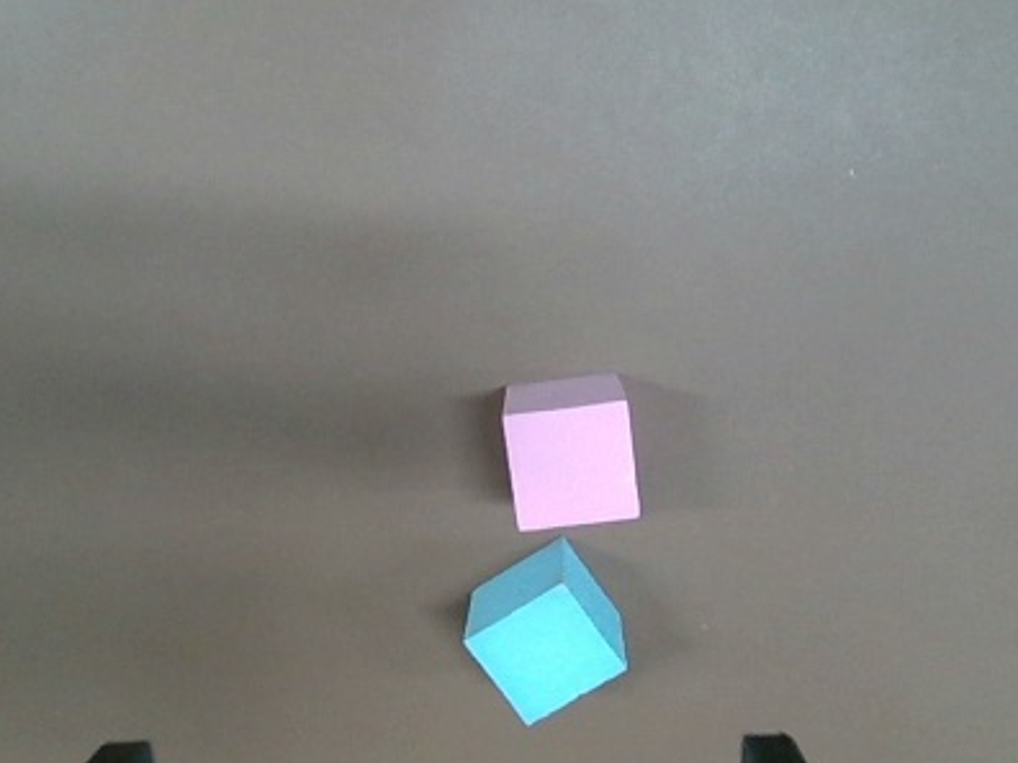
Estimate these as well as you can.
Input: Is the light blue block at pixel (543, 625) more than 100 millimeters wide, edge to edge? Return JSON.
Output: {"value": false}
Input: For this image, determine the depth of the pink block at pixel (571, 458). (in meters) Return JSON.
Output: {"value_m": 0.473}
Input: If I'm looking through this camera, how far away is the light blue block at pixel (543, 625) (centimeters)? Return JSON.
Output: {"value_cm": 50.1}
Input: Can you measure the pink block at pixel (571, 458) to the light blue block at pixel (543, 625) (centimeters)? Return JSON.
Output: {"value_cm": 9.1}
